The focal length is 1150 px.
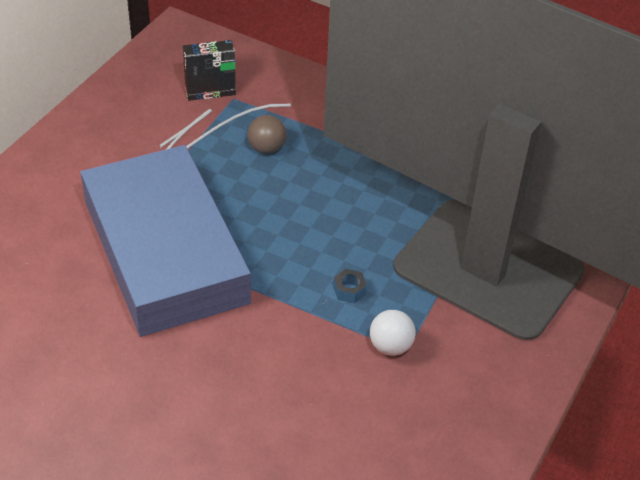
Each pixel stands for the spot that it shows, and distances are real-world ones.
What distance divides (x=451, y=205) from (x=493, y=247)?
0.159 m

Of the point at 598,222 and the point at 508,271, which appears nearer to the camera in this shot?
the point at 598,222

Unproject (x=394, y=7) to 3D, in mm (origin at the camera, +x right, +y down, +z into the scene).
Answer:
(88, -275, 1364)

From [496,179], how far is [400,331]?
0.718ft

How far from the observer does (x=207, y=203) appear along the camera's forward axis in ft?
5.032

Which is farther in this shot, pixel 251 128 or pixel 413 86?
pixel 251 128

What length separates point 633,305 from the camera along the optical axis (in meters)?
2.762

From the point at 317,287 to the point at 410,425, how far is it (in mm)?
241

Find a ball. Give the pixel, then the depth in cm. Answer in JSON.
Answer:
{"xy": [392, 332], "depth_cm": 140.9}

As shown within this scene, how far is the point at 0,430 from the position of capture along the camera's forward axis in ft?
4.439

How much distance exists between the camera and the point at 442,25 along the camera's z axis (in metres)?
1.337

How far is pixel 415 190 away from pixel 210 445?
0.509 m

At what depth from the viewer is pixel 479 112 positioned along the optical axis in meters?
1.386

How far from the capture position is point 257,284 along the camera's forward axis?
1521 millimetres

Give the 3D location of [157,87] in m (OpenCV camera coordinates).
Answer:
(-0.252, -0.237, 1.789)

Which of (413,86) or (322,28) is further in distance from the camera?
(322,28)

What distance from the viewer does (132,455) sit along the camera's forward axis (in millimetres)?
1336

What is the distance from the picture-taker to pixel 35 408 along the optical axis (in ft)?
4.514
